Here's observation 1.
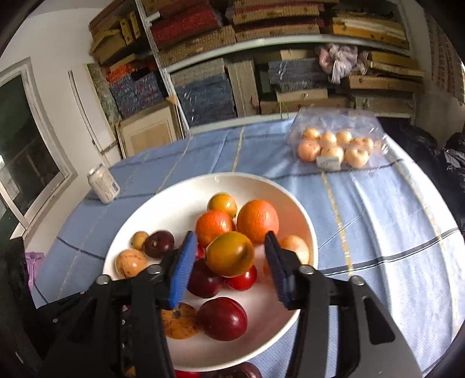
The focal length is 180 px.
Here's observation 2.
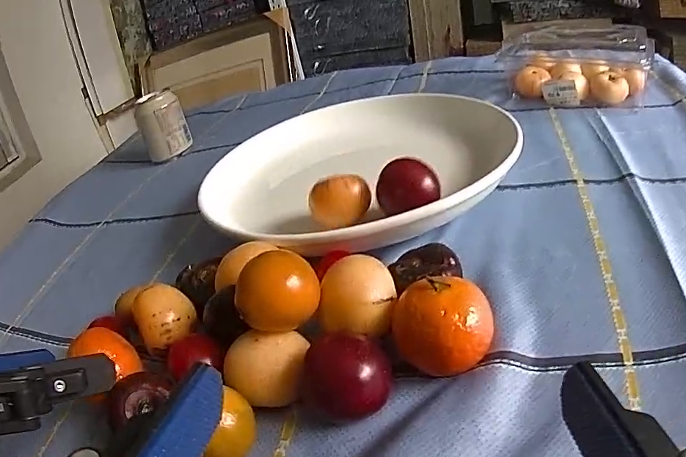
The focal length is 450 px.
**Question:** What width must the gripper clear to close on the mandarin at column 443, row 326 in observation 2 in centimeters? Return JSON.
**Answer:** {"result_cm": 4.6}

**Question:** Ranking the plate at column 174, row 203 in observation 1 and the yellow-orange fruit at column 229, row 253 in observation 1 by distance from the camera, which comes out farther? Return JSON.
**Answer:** {"result": "plate"}

